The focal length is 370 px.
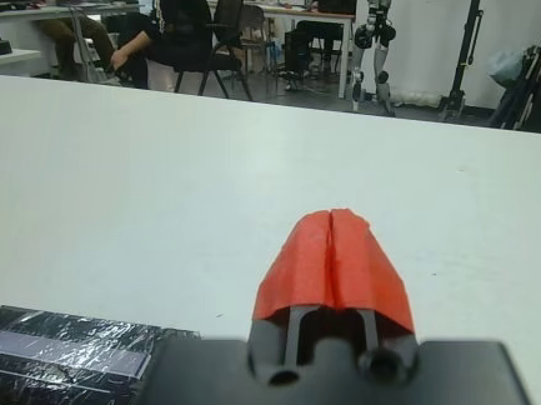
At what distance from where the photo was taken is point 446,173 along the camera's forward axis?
0.414m

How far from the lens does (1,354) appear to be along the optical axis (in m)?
0.181

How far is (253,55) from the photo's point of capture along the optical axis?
4.643 metres

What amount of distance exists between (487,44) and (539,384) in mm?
3835

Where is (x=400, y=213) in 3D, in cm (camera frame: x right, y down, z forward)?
(12.0, 0.9, 33.4)

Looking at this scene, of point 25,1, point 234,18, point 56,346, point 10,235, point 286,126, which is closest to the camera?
point 56,346

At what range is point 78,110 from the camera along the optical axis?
65.7 cm

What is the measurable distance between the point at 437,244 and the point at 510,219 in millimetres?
92

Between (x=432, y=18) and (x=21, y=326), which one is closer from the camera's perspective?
(x=21, y=326)

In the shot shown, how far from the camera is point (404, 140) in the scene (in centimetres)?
52.2

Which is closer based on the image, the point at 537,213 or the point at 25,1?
the point at 537,213

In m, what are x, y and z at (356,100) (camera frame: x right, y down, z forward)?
(0.871, -1.016, 3.824)

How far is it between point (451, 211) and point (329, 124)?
0.295 m

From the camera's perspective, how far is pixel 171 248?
29.6 cm

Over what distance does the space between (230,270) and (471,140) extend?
43.3 centimetres

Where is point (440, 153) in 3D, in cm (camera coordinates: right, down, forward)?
(22.3, -6.6, 47.7)

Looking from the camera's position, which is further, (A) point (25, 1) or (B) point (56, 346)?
(A) point (25, 1)

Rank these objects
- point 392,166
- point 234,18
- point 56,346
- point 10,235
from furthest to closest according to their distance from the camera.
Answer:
1. point 234,18
2. point 392,166
3. point 10,235
4. point 56,346

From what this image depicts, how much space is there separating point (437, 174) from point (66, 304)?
0.372 m

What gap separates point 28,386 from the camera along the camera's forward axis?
6.50 inches

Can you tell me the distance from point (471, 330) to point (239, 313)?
5.60 inches

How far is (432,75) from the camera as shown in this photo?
3582mm

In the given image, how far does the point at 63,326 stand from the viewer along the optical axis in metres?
0.195
